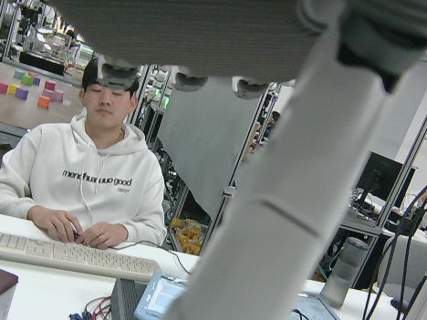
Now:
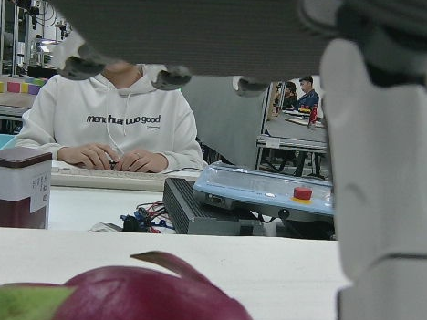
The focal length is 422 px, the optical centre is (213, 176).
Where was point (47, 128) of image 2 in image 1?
[24, 175]
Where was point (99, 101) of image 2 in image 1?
[78, 158]
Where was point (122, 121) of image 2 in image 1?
[96, 179]
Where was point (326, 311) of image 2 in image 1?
out of view
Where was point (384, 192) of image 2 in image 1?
out of view
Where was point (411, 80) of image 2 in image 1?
on the gripper
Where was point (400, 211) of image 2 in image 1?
out of view
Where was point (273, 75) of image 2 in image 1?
on the gripper
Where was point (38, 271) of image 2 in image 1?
out of view
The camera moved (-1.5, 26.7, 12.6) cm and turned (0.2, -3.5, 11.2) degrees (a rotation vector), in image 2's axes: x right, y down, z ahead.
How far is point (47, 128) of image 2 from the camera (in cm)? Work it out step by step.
Match in image 1: (24, 175)
Lens distortion: small
With the camera's turn undone = (24, 175) rotated by (-0.2, 3.5, -11.2) degrees = (57, 210)
Disparity in y = 210 - 128 = 82 px
Pixels from centre = 210 - 176 = 34 px
Depth = (focal length · move down - pixels from centre · move ahead) / disparity = (422 · 26.7 - 34 · 12.6) / 82 = (11267.4 - 428.4) / 82 = 10839 / 82 = 132.2 cm
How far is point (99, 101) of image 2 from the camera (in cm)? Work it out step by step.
Match in image 1: (78, 158)
Lens distortion: small
With the camera's turn undone = (78, 158) rotated by (-0.2, 3.5, -11.2) degrees = (105, 183)
Disparity in y = 183 - 101 = 82 px
Pixels from centre = 183 - 176 = 7 px
Depth = (focal length · move down - pixels from centre · move ahead) / disparity = (422 · 26.7 - 7 · 12.6) / 82 = (11267.4 - 88.2) / 82 = 11179.2 / 82 = 136.3 cm
